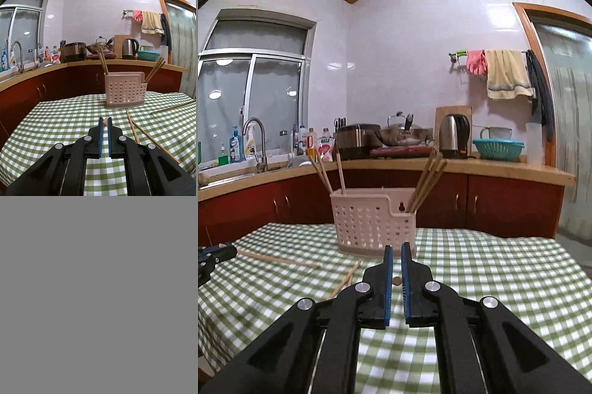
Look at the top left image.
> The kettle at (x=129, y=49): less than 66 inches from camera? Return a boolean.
True
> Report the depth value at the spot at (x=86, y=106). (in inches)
That's 17 inches.
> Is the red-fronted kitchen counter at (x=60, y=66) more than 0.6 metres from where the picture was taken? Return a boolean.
True
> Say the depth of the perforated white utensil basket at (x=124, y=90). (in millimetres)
The depth is 361 millimetres.
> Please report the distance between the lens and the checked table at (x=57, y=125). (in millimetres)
That's 315 millimetres.
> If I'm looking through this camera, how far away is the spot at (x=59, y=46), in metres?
The camera is 1.23 metres from the spot at (x=59, y=46).
